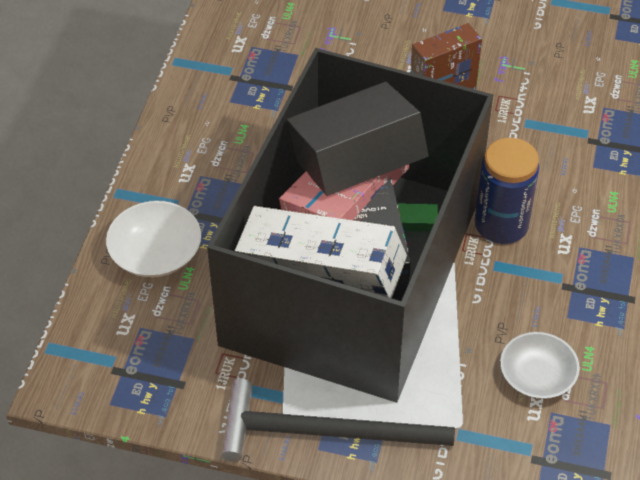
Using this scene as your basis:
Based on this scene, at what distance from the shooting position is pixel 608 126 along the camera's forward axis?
2197mm

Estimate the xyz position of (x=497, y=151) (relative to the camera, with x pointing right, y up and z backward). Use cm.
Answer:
(24.6, 12.3, -196.3)

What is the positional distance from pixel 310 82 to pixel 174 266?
32.5cm

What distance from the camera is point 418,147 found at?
188.3cm

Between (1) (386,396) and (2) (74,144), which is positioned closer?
(1) (386,396)

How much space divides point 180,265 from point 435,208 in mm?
380

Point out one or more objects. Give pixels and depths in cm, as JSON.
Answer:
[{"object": "bowl", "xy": [153, 238], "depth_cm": 205.8}, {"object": "block", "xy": [418, 216], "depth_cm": 205.4}]

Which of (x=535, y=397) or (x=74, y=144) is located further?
(x=74, y=144)

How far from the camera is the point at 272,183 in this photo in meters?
1.95

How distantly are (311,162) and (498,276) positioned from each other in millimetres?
339

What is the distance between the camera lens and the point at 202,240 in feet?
6.76

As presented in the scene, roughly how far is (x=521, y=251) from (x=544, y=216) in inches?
3.00

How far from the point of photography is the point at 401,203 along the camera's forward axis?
2.09 metres

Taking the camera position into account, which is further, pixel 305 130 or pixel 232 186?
pixel 232 186

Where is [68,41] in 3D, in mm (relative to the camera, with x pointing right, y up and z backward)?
(-569, 449, -3206)

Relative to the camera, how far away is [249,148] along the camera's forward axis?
2171 millimetres

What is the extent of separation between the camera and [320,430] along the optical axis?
6.035ft

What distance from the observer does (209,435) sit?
1.86 m
